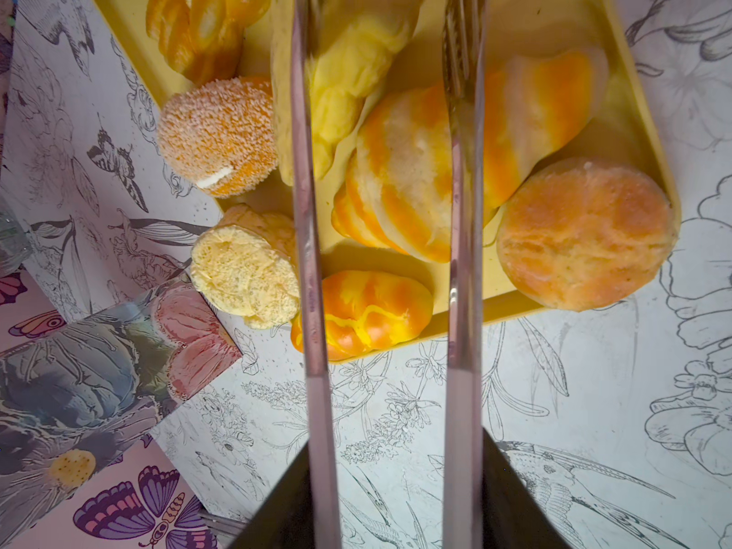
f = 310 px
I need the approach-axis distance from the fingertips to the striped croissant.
7.7 centimeters.
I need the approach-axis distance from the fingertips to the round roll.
5.5 centimeters.
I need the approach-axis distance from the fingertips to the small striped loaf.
10.6 centimeters.
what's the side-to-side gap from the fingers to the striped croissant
0.3 centimeters right.
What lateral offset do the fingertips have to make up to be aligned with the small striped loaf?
2.0 centimeters left.
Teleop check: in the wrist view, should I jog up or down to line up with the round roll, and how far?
4.4 centimeters up.
